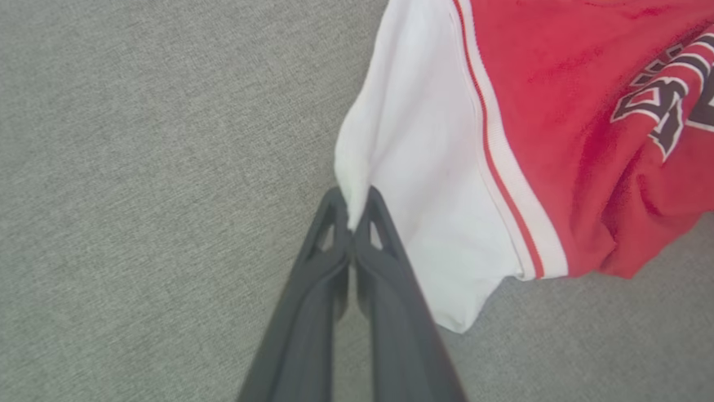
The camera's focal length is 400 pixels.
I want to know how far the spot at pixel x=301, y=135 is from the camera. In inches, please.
7.8 inches
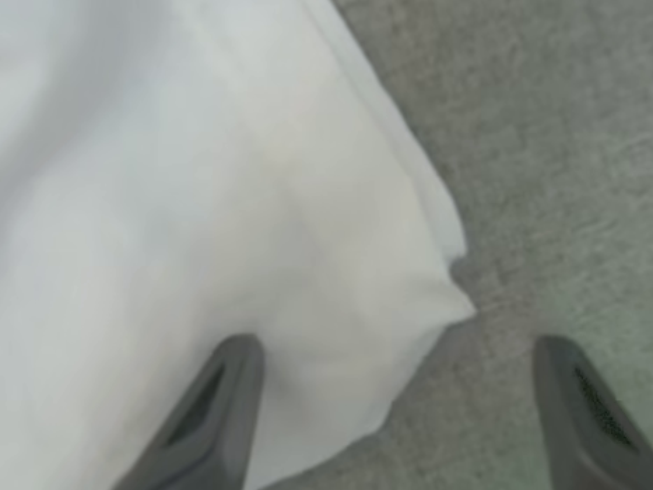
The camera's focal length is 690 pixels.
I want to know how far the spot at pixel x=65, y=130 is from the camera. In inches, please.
4.0 inches
